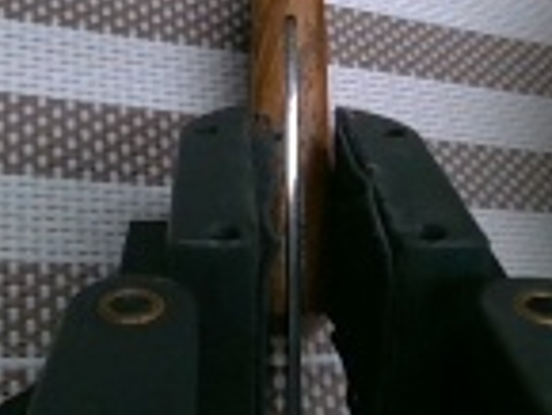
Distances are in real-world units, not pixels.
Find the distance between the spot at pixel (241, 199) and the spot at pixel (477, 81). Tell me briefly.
8.0cm
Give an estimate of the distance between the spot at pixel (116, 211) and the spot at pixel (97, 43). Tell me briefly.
Straight line: 2.5cm.
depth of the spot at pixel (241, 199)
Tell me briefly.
About 7.9cm from the camera.
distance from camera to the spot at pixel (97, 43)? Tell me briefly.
11.3cm or so.
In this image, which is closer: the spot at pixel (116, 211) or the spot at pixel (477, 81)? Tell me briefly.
the spot at pixel (116, 211)
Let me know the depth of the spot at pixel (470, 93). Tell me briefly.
Around 14.4cm.
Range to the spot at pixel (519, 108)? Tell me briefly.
14.8cm or so.
